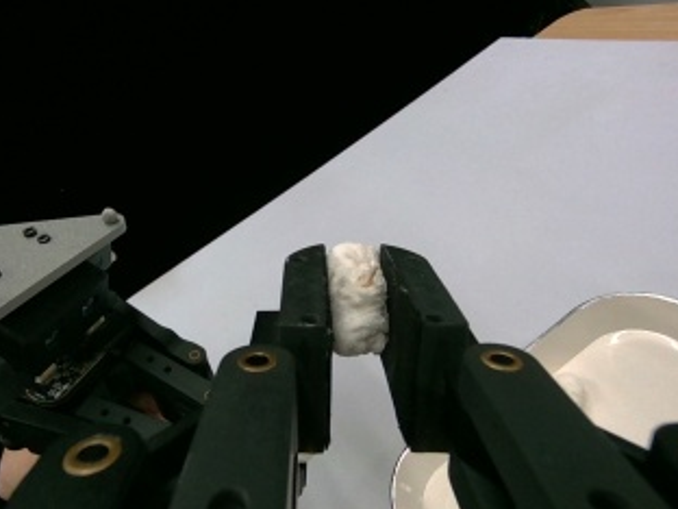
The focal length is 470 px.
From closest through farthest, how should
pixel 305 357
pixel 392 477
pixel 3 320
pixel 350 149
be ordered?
pixel 305 357 → pixel 3 320 → pixel 392 477 → pixel 350 149

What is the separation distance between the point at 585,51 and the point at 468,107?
108mm

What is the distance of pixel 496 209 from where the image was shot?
32.7 centimetres

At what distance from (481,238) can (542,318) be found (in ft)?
0.257

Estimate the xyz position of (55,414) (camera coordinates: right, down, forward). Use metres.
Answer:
(-0.107, 0.060, 0.170)

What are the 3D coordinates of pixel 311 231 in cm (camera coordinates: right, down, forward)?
(-2.4, -2.0, 41.4)

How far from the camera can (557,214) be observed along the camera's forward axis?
11.77 inches

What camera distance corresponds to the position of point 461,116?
445mm

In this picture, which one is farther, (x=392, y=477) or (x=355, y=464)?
(x=355, y=464)

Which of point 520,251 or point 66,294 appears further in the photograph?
point 520,251

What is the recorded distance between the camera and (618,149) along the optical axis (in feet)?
1.044

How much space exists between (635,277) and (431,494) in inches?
5.80

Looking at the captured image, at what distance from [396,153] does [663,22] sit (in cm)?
25.8

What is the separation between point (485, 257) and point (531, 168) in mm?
88

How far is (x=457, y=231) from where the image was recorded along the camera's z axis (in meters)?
0.329

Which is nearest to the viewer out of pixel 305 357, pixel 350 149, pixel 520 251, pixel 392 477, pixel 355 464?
pixel 305 357

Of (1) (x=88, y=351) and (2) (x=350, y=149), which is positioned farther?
(2) (x=350, y=149)

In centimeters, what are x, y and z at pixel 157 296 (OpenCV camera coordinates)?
(-17.8, 4.2, 45.1)

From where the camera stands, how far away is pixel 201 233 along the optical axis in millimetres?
951

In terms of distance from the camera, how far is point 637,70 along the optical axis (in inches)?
14.59

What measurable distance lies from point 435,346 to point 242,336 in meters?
0.287

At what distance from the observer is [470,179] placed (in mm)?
367

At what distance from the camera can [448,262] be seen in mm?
311
